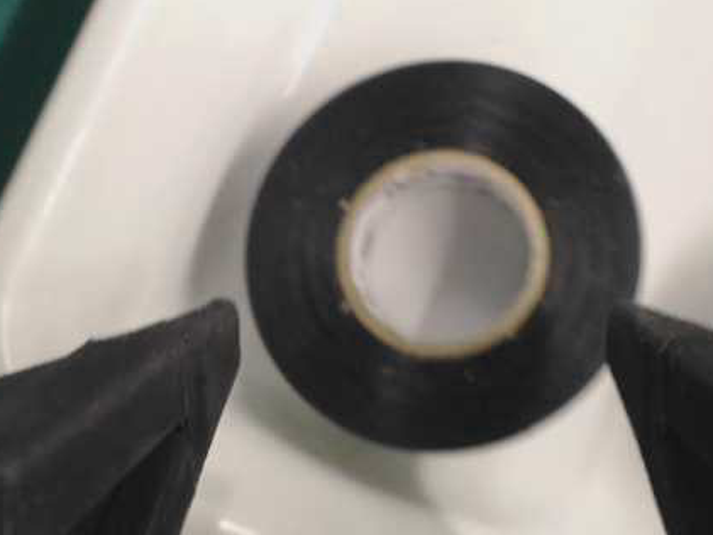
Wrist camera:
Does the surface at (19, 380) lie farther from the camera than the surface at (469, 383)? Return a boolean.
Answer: False
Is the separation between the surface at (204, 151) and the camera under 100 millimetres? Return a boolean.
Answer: False
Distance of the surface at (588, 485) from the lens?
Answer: Roughly 197 millimetres from the viewpoint.
